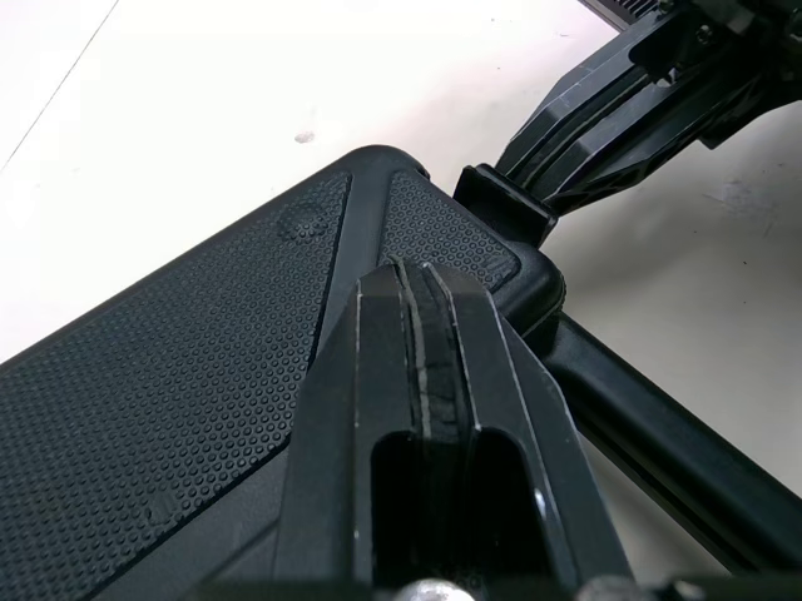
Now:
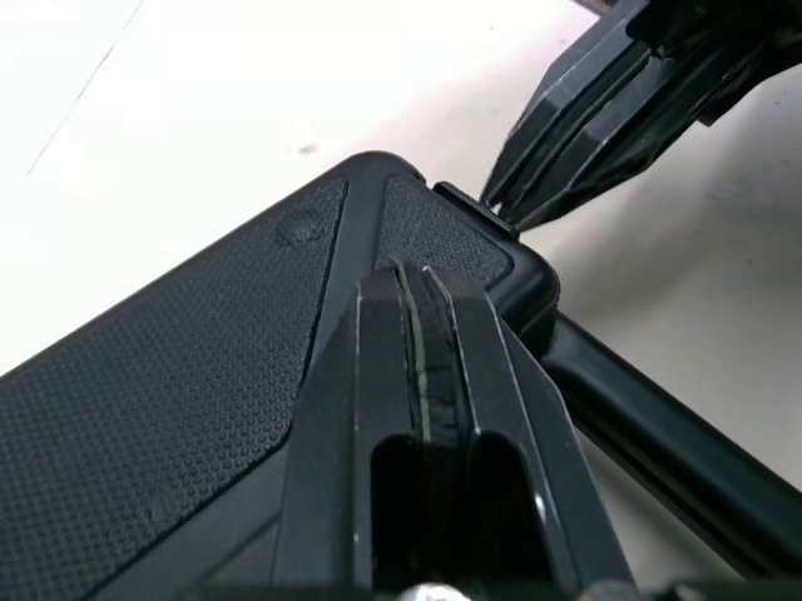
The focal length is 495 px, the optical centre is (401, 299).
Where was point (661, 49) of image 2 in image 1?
moved
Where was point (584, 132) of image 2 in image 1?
moved
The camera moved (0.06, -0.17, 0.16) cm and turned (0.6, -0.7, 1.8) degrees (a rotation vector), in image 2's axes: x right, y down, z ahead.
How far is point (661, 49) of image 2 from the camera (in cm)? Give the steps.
Match in image 1: it moved, so can't triangulate
Depth ≈ 11.4 cm
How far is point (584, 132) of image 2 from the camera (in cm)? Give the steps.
Match in image 1: it moved, so can't triangulate
Depth ≈ 11.7 cm
